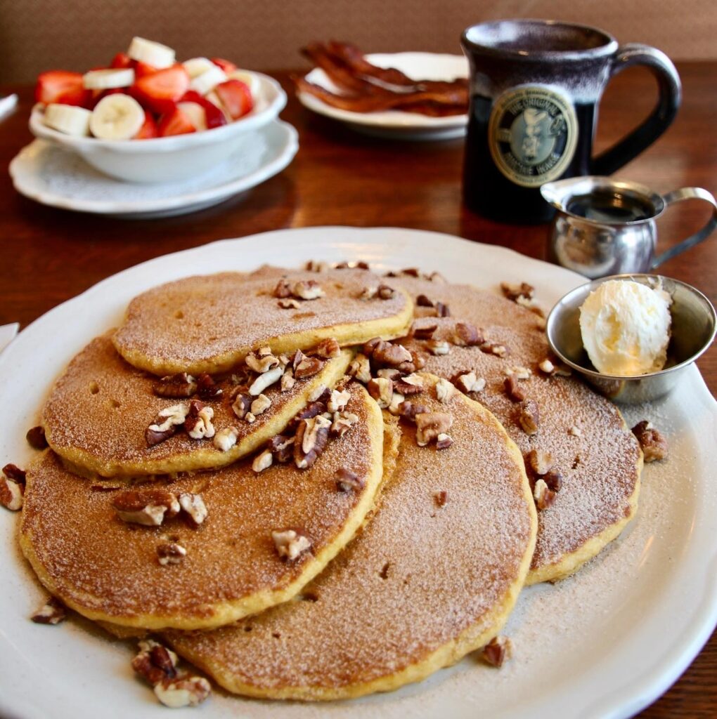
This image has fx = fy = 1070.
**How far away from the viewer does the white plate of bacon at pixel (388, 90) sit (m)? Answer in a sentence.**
From the lens, the white plate of bacon at pixel (388, 90) is about 0.690 metres away.

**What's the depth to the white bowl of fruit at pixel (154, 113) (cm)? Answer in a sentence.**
The white bowl of fruit at pixel (154, 113) lies at roughly 61.5 centimetres from the camera.

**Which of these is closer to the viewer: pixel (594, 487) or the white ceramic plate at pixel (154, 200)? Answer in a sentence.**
Between pixel (594, 487) and the white ceramic plate at pixel (154, 200), the one that comes first in depth is pixel (594, 487).

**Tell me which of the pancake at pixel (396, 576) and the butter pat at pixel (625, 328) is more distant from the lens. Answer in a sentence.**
Between the pancake at pixel (396, 576) and the butter pat at pixel (625, 328), the more distant from the lens is the butter pat.

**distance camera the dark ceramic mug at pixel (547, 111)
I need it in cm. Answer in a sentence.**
The distance from the camera to the dark ceramic mug at pixel (547, 111) is 54.4 centimetres.

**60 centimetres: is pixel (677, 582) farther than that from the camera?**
no

